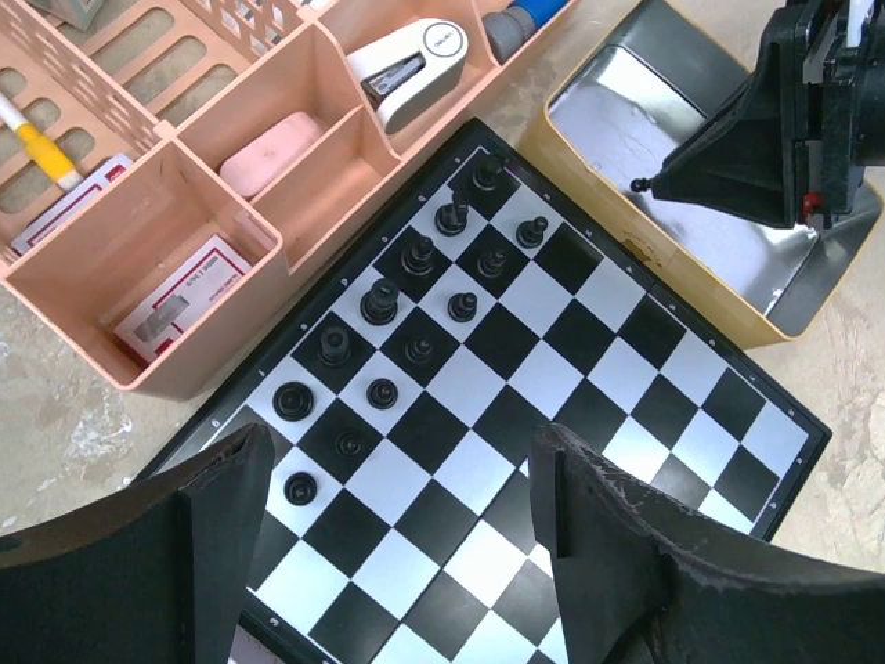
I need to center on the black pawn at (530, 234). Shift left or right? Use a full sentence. Relative to the gripper, the black pawn at (530, 234) is on the right.
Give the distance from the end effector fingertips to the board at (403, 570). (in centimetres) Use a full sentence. The gap between the jaw tips and the board at (403, 570) is about 16.9 cm.
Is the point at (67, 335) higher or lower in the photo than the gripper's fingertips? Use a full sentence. The point at (67, 335) is higher in the photo.
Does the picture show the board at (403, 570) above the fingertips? No.
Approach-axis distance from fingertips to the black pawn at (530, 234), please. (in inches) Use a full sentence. Along the tool axis, the black pawn at (530, 234) sits beyond the tool tip by 7.1 in.
